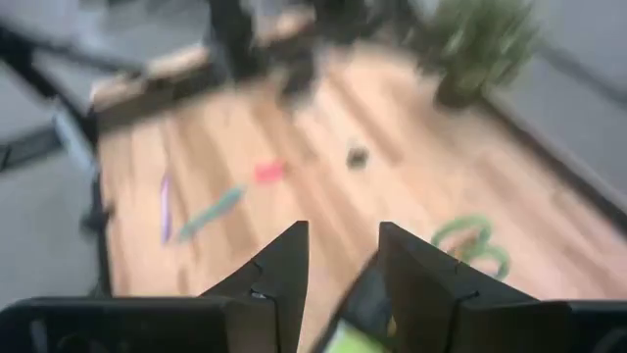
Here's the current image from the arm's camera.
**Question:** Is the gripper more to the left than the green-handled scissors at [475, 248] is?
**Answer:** Yes

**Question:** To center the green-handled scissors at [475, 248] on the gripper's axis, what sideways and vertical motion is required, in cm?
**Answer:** right: 23.0; down: 21.0

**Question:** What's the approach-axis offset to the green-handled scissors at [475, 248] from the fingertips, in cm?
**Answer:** 31.4

